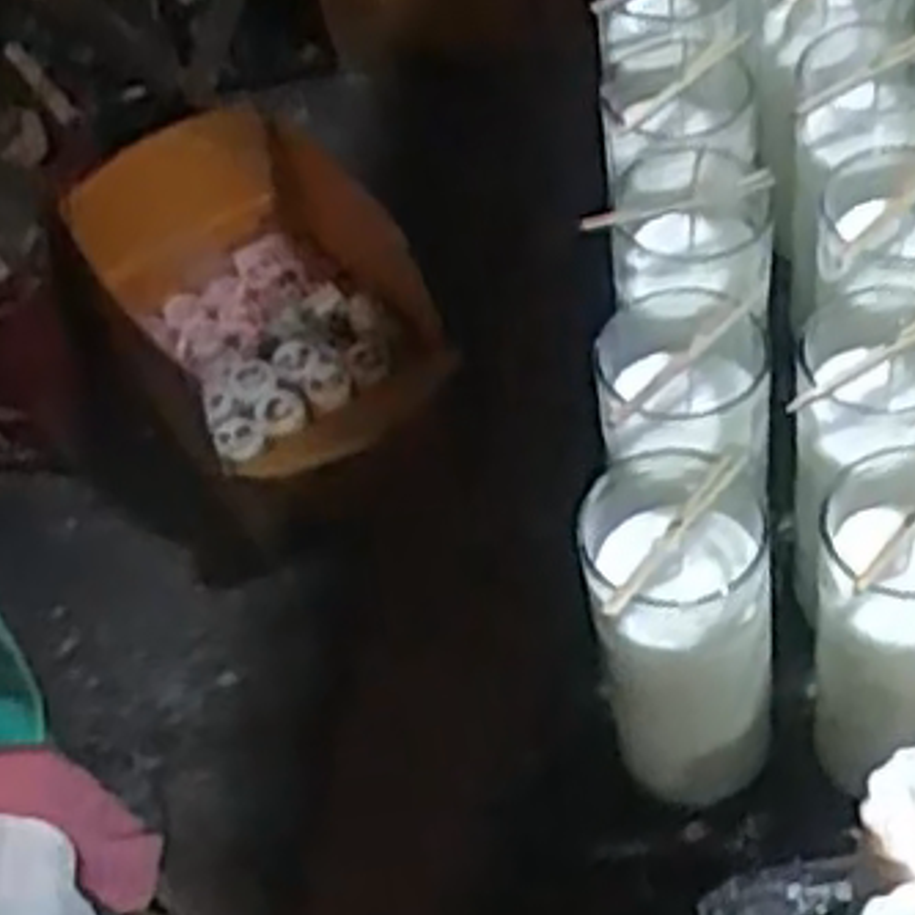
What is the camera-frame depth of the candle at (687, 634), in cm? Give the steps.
Opposite edges: (669, 458), (692, 810)
Actual size across the line of sight ≈ 15.0 cm
Size in the image = √((692 - 669)² + (810 - 458)²) = 353 px
Focal length ≈ 1560 px
Depth = focal length · actual size / size in the image = 1560 · 15.0 / 353 = 66.3 cm
